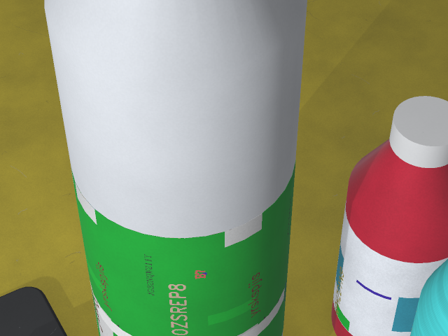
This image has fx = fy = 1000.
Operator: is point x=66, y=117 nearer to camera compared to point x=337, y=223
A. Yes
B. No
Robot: A
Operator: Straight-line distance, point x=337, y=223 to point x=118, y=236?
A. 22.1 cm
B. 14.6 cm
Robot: A
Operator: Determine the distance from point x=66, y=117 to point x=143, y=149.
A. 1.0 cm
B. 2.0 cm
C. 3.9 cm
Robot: C
